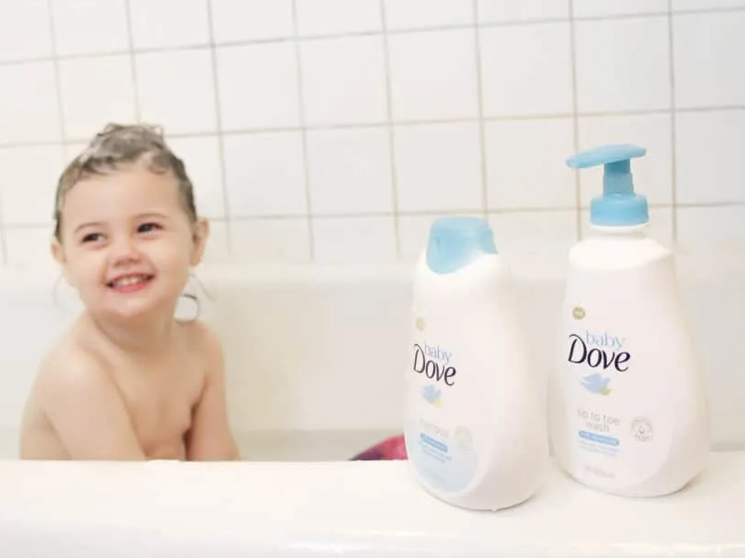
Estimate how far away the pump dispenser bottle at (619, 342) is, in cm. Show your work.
Edge pixels: (630, 146), (630, 497)
True size ≈ 23.3 cm
Size in pixels = 497 - 146 = 351 px
Focal length ≈ 870 px
Depth = focal length * true size / size in pixels = 870 * 23.3 / 351 = 57.8 cm
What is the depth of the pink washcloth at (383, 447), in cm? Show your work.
Edge pixels: (350, 459), (407, 457)
True size ≈ 7.2 cm
Size in pixels = sqrt((407 - 350)^2 + (459 - 457)^2) = 57 px
Depth = focal length * true size / size in pixels = 870 * 7.2 / 57 = 109.9 cm
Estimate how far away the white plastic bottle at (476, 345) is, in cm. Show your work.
Edge pixels: (474, 216), (474, 510)
True size ≈ 19.5 cm
Size in pixels = 510 - 216 = 294 px
Depth = focal length * true size / size in pixels = 870 * 19.5 / 294 = 57.7 cm
